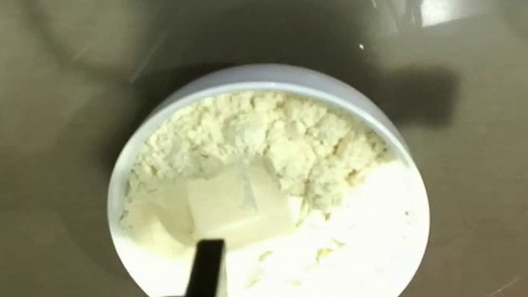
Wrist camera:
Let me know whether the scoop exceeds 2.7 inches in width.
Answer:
No
